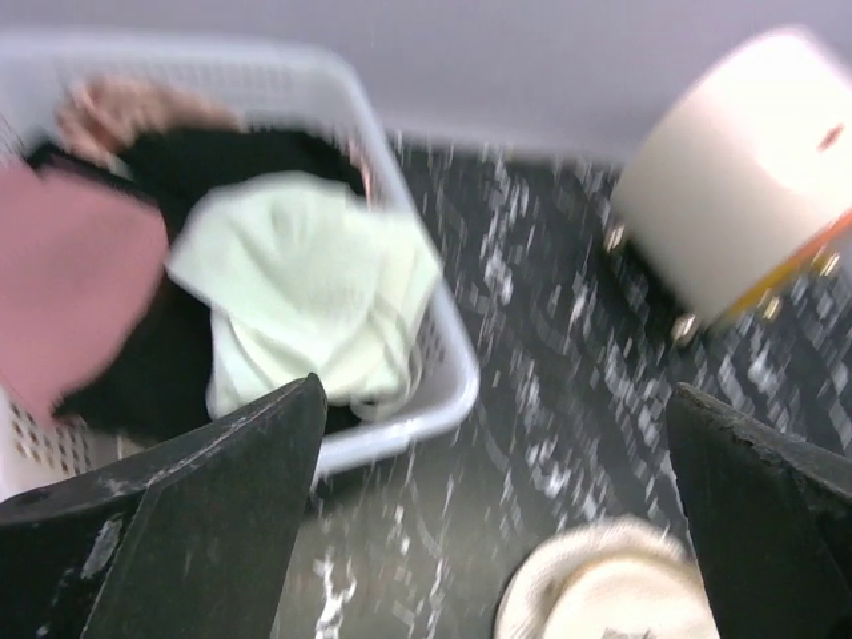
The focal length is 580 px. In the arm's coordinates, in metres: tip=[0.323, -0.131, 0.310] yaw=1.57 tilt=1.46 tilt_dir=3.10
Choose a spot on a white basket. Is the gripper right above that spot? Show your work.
White basket: pixel (292, 85)
Spot straight below the gripper: (331, 580)
Error right in the image ≈ -0.105 m
Error up in the image ≈ 0.364 m
Image right, in the arm's axes = (cos(yaw), sin(yaw)) = (cos(1.57), sin(1.57)) = (0.001, 1.000)
Image up, in the arm's axes = (-sin(yaw), cos(yaw)) = (-1.000, 0.001)
Move = error right × image right + error up × image up = -0.105 × (0.001, 1.000) + 0.364 × (-1.000, 0.001) = (-0.364, -0.105) m
New position = tip + move = (0.323, -0.131) + (-0.364, -0.105) = (-0.041, -0.236) m
Distance to move = √((-0.364)² + (-0.105)²) = 0.379 m
Lined up (within 0.02 m)? 0.379 ≥ 0.02, so no
